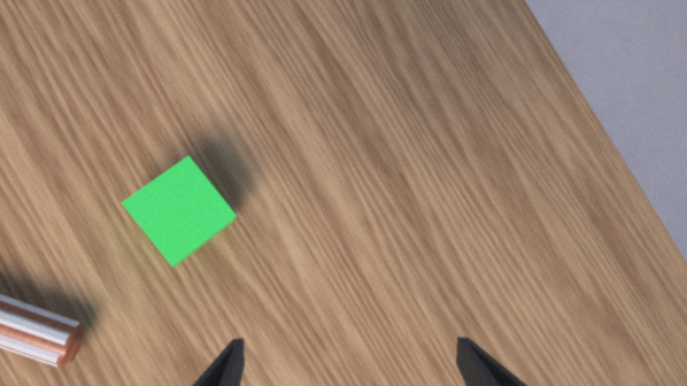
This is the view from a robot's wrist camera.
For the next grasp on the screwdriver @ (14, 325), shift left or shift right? left
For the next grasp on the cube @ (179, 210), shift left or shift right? left
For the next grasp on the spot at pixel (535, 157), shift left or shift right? right
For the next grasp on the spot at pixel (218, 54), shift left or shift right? left
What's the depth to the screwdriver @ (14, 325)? 219 millimeters
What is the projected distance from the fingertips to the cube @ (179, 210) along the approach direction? 102 millimeters
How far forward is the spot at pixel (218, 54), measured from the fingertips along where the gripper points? 176 millimeters
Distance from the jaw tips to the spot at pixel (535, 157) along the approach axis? 209 millimeters
